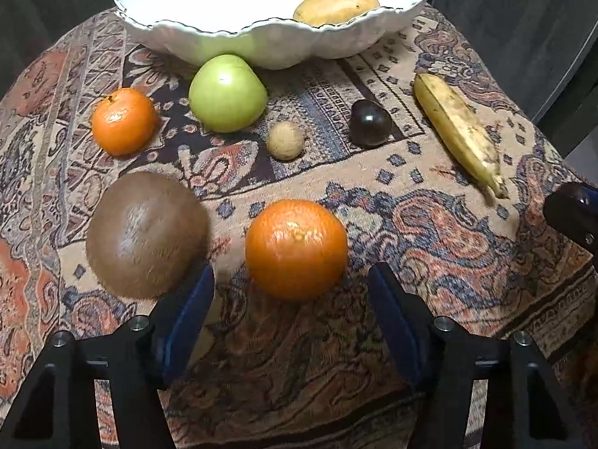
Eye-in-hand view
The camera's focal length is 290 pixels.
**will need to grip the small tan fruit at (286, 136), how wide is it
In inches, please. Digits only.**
0.8

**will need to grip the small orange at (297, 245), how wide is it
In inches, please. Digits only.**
1.7

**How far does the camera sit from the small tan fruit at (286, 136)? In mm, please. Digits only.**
160

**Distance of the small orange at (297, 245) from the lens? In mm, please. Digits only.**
114

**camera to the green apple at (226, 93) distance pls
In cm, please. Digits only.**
15.4

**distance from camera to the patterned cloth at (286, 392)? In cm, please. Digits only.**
11.1

